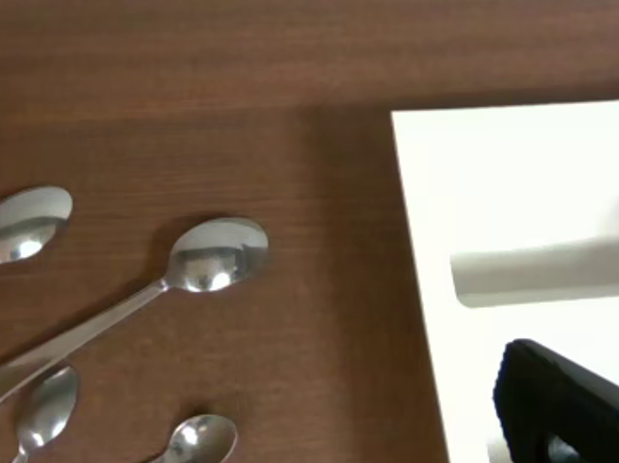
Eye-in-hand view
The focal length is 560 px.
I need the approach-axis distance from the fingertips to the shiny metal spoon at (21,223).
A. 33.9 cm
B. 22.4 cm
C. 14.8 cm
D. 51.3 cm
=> B
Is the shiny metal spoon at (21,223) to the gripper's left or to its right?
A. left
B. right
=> A
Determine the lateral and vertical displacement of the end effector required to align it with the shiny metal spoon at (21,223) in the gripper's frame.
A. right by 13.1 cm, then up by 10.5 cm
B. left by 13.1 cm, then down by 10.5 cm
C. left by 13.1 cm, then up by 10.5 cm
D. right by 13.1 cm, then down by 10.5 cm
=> B
